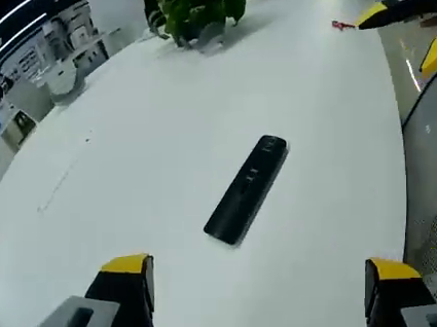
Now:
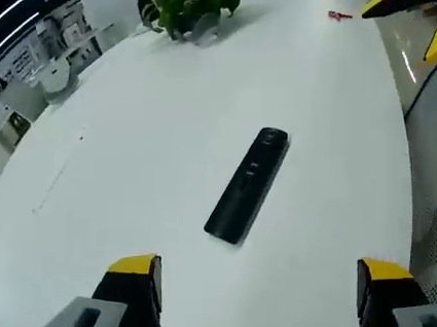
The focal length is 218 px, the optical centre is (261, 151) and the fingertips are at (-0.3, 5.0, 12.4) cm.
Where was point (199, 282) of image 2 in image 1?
[198, 281]
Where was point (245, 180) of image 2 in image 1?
[245, 184]
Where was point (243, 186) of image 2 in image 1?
[243, 190]
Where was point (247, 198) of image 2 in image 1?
[246, 202]
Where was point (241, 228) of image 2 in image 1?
[239, 229]
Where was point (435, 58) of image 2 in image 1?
[431, 68]
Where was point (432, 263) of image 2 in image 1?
[427, 271]
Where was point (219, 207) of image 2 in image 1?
[219, 210]
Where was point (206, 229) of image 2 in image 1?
[205, 230]
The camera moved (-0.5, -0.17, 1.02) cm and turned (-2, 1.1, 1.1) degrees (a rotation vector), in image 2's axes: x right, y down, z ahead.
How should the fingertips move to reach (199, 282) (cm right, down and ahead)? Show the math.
Same point in image 1: (198, 281)
Lens distortion: too large to triangulate
Estimated depth ≈ 18.3 cm
Right of the camera ≈ -6.1 cm
Down from the camera ≈ 13.0 cm
Offset = (right, down, depth) - fingertips = (-6.1, 13.0, 18.3) - (-0.3, 5.0, 12.4) = (-5.8, 8.0, 5.9) cm
Between the fingers? no
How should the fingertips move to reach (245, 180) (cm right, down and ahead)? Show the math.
Same point in image 1: (245, 184)
Lens distortion: small
Corrected for the turn = (245, 184) rotated by (2, -1.1, -1.1) degrees = (241, 177)
Parallax in x = 241 - 245 = -4 px, too small to triangulate
Estimated depth ≈ 23.6 cm
Right of the camera = (x - centre x) × depth / focal length = (245 - 261) × 23.6 / 218 = -1.7 cm
Down from the camera = (y - centre y) × depth / focal length = (180 - 151) × 23.6 / 218 = 3.1 cm
Offset = (right, down, depth) - fingertips = (-1.7, 3.1, 23.6) - (-0.3, 5.0, 12.4) = (-1.4, -1.9, 11.2) cm
Between the fingers? no
